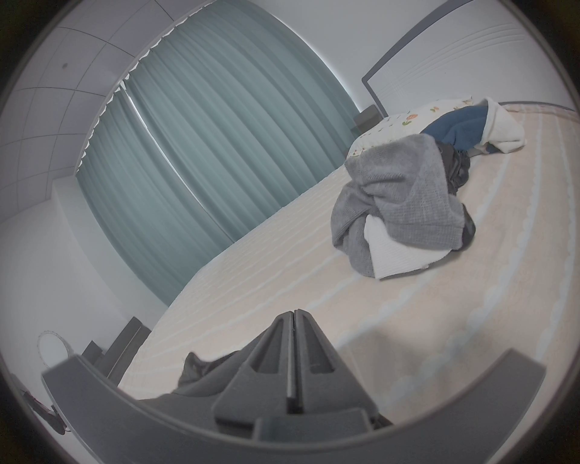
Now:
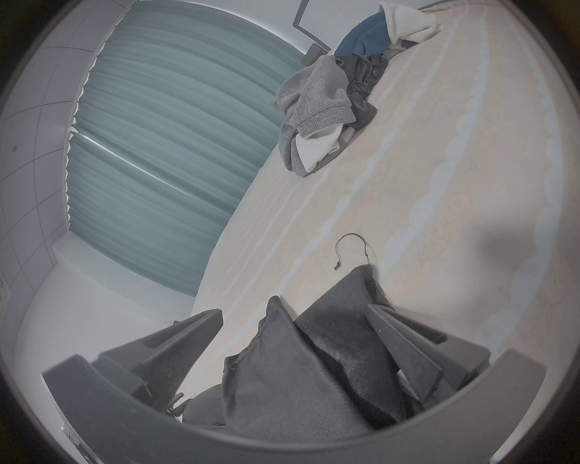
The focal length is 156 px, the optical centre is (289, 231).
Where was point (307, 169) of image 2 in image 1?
[377, 275]
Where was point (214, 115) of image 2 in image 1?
[256, 137]
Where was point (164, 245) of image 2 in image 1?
[154, 238]
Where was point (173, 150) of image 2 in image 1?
[203, 153]
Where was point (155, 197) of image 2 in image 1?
[167, 189]
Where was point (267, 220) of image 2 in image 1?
[292, 302]
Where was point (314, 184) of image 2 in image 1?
[384, 302]
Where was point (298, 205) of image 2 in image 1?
[354, 320]
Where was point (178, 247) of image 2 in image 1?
[167, 247]
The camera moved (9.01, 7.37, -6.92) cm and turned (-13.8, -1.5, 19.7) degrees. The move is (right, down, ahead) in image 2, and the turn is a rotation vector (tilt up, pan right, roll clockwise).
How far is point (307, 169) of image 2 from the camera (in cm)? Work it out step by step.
In image 1: (377, 275)
Lens distortion: too large to triangulate
Estimated depth ≈ 24.4 cm
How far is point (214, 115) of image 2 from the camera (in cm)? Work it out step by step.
In image 1: (256, 137)
Lens distortion: too large to triangulate
Estimated depth ≈ 112.2 cm
